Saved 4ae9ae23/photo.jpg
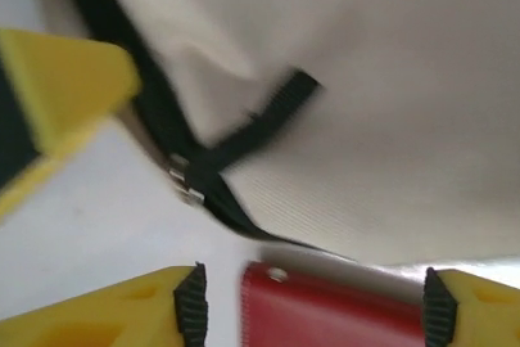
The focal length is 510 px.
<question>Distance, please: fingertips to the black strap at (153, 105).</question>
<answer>~109 millimetres</answer>
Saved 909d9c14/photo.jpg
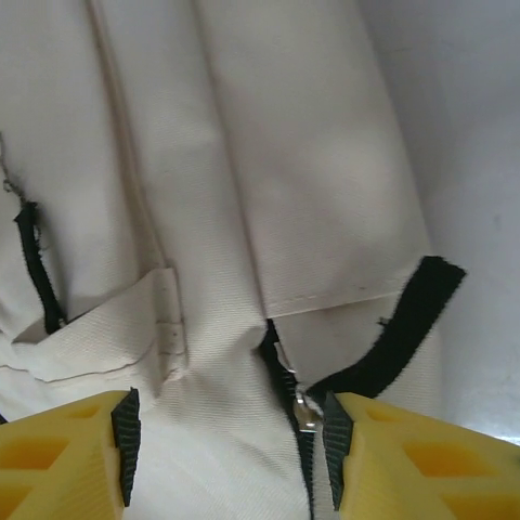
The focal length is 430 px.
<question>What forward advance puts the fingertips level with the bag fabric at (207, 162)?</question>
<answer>~63 millimetres</answer>
